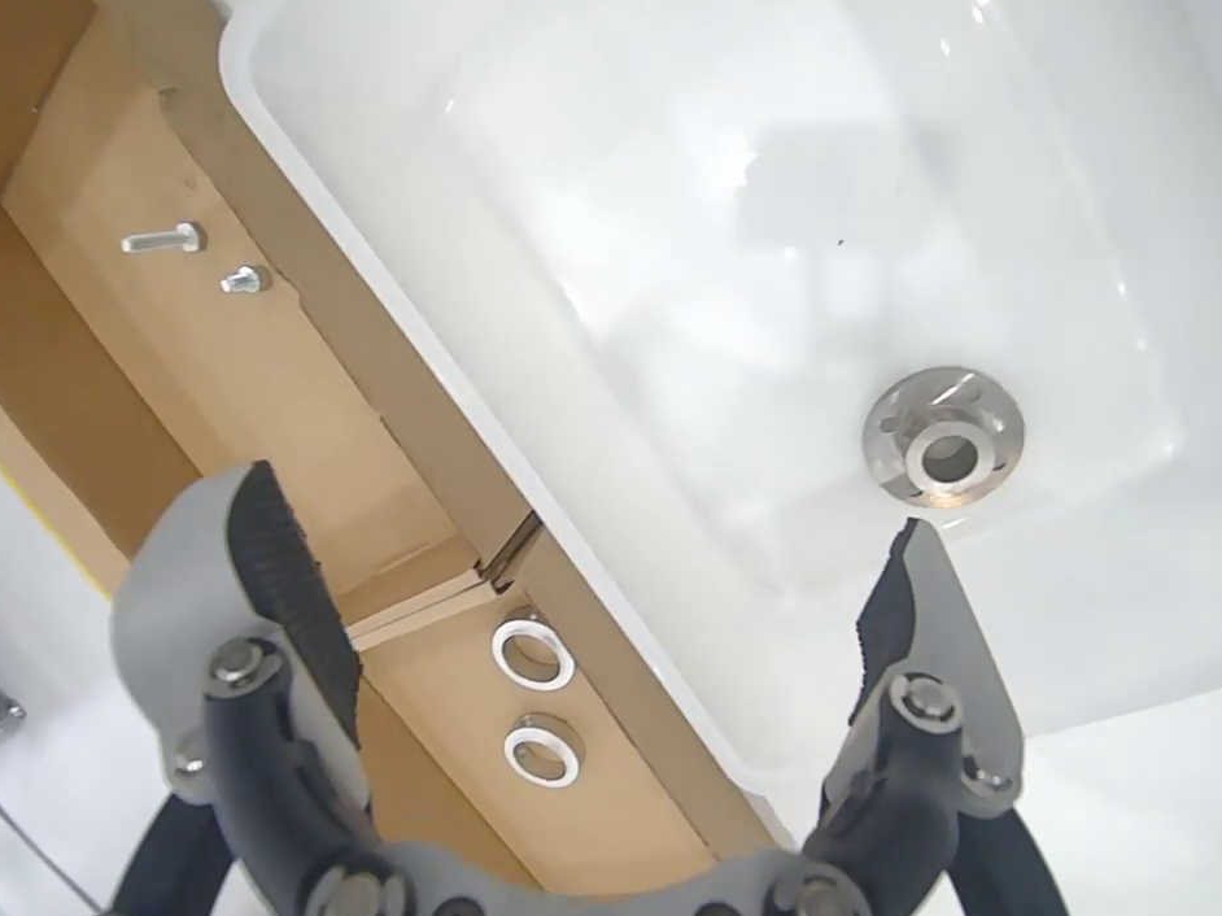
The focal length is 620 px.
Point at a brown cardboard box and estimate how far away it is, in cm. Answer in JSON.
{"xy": [64, 114], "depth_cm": 30.2}
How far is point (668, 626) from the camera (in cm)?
31.9
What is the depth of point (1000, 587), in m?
0.257
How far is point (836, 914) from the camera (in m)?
0.057
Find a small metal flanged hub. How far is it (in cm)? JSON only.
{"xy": [946, 432], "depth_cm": 21.8}
